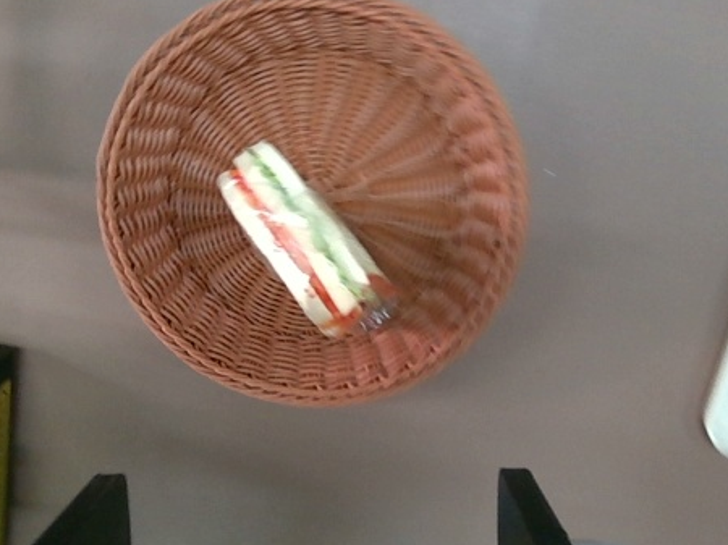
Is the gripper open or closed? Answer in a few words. It is open.
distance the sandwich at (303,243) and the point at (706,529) 17.5in
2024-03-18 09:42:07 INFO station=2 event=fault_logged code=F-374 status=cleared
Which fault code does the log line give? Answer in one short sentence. The fault code is F-374.
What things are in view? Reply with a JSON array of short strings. ["woven basket", "wrapped sandwich", "gripper fingers", "grey surface", "white object at the right edge", "black and yellow object at the left edge"]
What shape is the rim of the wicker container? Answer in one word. Round
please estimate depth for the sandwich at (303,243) 15.5in
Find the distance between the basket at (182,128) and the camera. 17.9in
